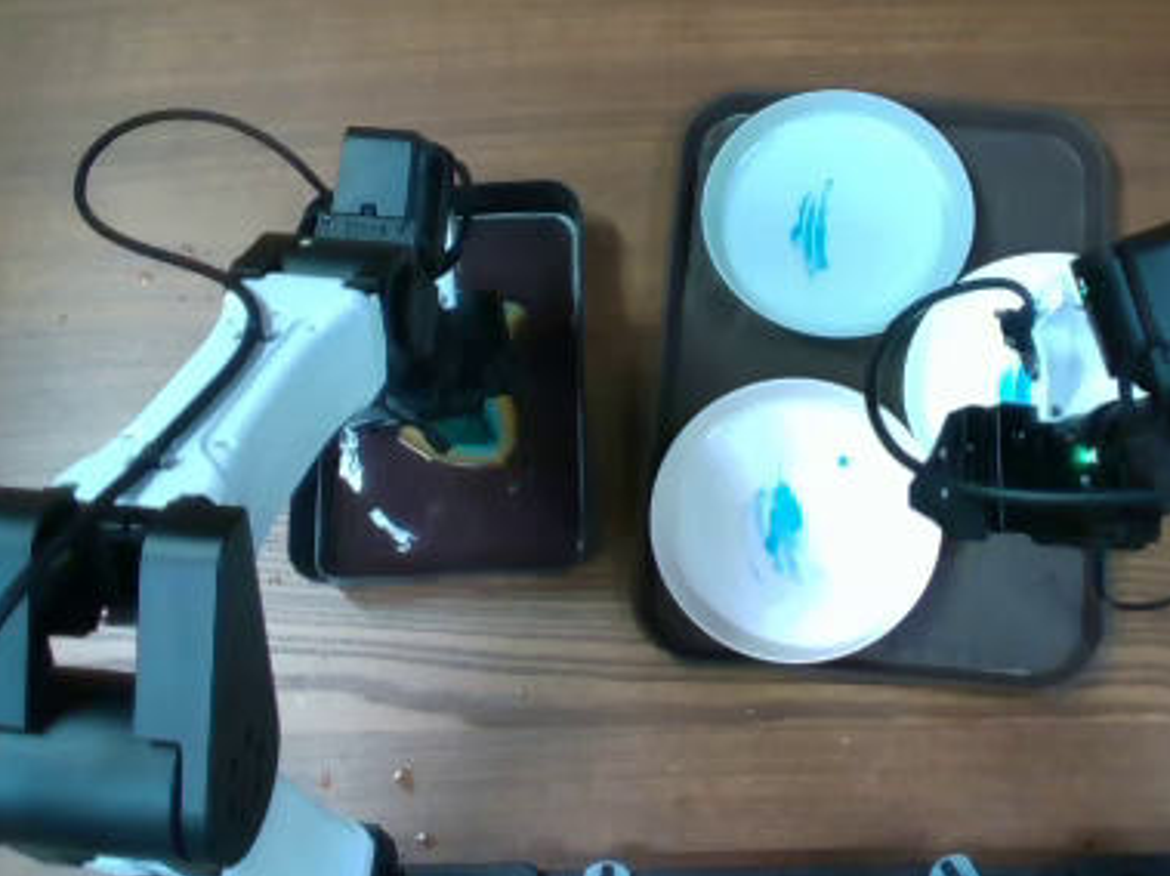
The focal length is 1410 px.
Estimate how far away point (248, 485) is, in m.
0.503
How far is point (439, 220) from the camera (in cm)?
74.0
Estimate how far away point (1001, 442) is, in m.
0.691
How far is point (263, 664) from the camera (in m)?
0.484
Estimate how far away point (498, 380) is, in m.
0.814
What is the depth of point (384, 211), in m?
0.703
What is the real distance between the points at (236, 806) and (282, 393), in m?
0.157
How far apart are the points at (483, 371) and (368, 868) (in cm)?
27.8
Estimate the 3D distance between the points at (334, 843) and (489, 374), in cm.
27.6
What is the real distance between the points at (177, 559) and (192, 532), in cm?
1.0
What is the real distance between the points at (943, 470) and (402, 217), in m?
0.309
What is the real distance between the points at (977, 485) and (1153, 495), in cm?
9.3
